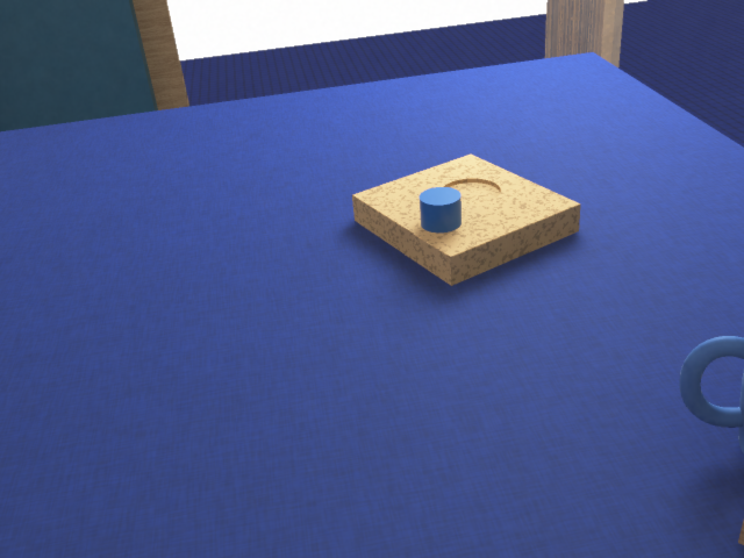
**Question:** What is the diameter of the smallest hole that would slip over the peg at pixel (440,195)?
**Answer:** 3 centimeters.

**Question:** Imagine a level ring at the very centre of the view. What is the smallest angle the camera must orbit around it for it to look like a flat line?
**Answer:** 31°.

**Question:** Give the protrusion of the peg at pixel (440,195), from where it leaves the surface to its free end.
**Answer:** 2 centimeters.

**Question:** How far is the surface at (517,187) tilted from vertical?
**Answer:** 90°.

